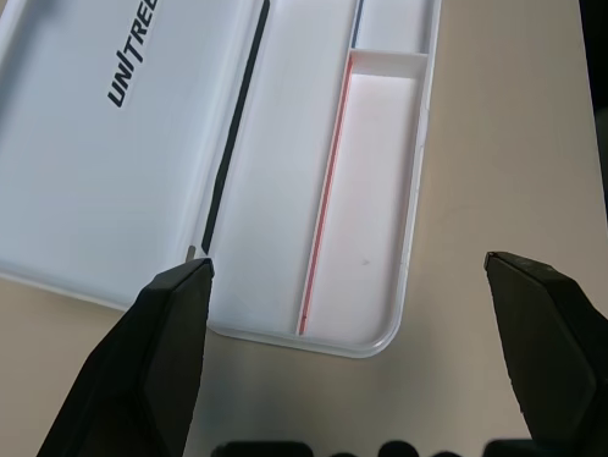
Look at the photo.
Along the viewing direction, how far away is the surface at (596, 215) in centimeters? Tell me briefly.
About 21 centimeters from the camera.
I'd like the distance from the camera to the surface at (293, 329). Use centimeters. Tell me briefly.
Looks like 19 centimeters.
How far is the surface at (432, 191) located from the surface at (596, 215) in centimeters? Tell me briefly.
Looks like 7 centimeters.
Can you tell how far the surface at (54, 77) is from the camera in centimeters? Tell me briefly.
It's 16 centimeters away.
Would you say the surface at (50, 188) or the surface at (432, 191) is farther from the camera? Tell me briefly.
It's the surface at (432, 191).
